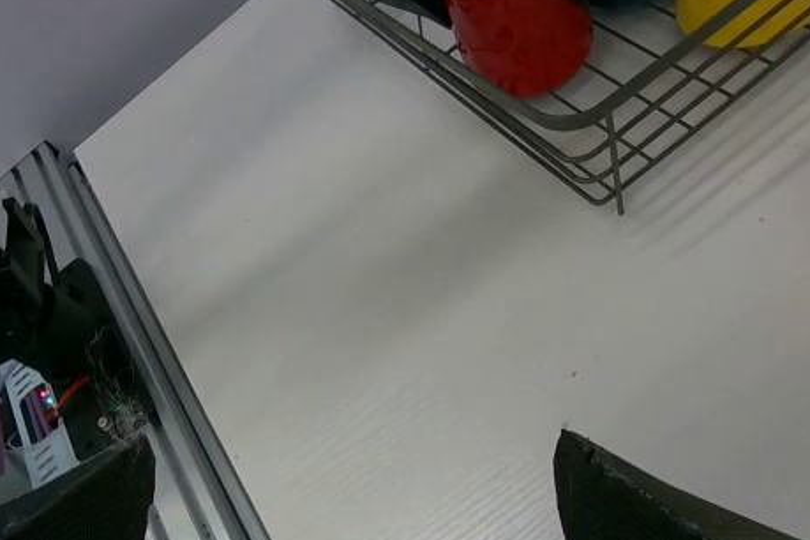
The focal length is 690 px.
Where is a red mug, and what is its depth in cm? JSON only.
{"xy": [523, 29], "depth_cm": 41.8}
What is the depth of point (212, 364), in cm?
51.1
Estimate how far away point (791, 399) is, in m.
0.341
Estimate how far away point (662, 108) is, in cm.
43.1
